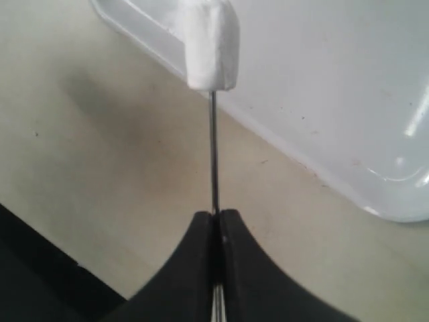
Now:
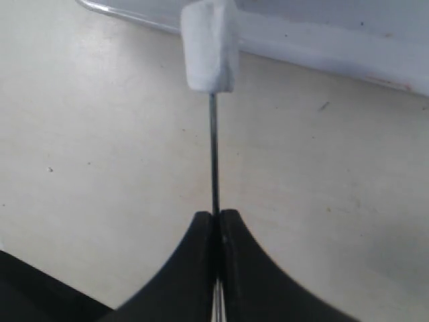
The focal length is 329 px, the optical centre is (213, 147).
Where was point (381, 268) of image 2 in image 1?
hidden
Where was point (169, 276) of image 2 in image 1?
on the gripper
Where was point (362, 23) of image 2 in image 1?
[300, 121]
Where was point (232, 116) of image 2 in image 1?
[196, 147]
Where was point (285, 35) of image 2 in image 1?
[248, 108]
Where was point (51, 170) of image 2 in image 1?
[36, 135]
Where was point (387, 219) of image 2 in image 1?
[279, 249]
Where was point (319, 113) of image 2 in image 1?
[256, 168]
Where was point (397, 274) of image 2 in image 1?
hidden
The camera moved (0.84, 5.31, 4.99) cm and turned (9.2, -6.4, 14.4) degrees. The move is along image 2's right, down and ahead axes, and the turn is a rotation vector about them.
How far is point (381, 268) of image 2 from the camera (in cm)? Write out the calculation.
In image 1: hidden, so can't triangulate
Depth by eye ~ 15.5 cm
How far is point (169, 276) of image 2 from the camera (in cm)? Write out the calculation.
In image 1: it moves with the camera, so can't triangulate
Depth by eye ~ 7.7 cm
